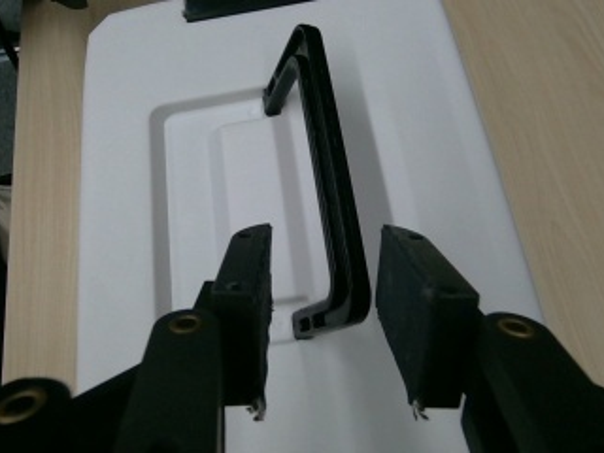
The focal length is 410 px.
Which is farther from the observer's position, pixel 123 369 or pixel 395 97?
pixel 395 97

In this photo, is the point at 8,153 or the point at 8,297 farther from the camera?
the point at 8,153

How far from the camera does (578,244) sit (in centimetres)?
30.3

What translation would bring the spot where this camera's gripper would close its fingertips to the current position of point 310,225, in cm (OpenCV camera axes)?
(-0.1, -0.7, 4.9)

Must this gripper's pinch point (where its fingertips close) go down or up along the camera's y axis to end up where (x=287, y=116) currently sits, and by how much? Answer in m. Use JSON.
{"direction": "up", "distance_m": 0.054}

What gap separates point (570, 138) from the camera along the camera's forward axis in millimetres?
327

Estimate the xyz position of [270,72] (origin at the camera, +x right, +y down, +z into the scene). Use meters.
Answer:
(-0.014, -0.070, 0.185)

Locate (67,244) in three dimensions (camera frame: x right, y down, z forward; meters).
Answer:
(-0.189, 0.014, 0.321)

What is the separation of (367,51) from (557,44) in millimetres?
262

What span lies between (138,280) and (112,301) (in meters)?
0.013

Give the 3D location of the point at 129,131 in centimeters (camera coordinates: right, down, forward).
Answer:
(-7.8, -4.3, 18.2)

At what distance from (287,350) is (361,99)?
109mm

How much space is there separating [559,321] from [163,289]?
0.878ft

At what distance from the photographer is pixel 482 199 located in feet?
0.530

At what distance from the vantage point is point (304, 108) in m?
0.137

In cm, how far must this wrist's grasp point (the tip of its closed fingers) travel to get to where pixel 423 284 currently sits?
4.2

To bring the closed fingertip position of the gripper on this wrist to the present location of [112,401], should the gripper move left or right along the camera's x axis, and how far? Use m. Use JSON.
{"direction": "left", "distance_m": 0.033}

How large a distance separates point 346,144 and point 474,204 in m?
0.056

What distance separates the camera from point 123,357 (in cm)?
15.3

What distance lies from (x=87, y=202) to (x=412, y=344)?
15.0 centimetres

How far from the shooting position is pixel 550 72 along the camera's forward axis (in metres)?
0.345

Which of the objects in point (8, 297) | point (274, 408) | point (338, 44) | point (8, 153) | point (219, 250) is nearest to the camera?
point (274, 408)

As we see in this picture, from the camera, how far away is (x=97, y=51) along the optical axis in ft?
0.643

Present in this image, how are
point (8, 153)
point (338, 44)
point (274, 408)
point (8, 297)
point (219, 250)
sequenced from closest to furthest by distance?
point (274, 408), point (219, 250), point (338, 44), point (8, 297), point (8, 153)

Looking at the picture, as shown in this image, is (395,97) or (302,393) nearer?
(302,393)

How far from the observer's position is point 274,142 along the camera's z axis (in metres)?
0.175

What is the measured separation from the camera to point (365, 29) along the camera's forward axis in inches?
7.42
